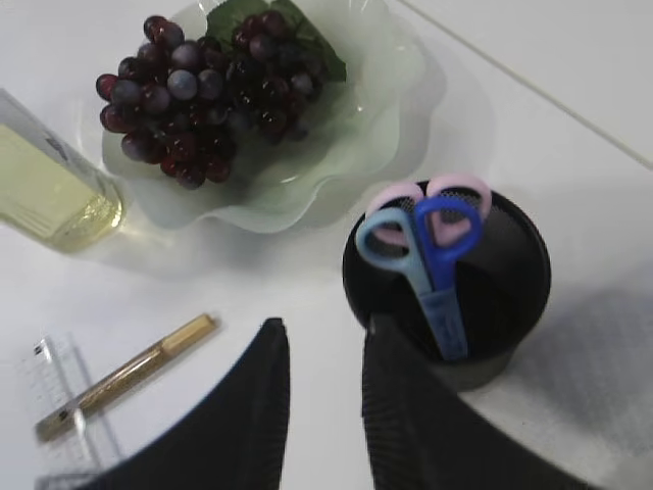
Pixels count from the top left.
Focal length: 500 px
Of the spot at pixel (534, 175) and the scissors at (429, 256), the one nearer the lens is the scissors at (429, 256).
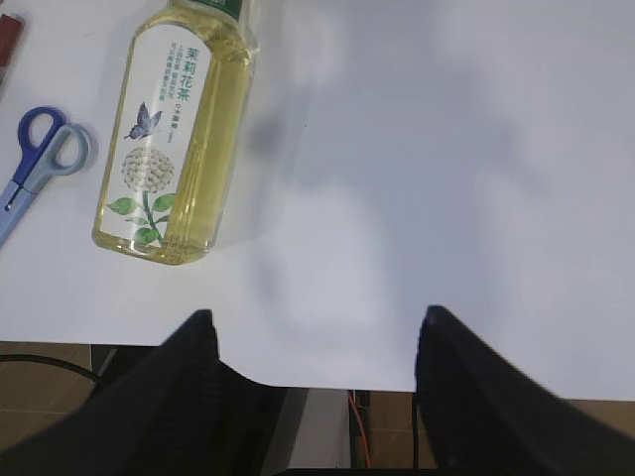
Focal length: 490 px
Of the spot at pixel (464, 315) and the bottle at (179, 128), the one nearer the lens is the bottle at (179, 128).
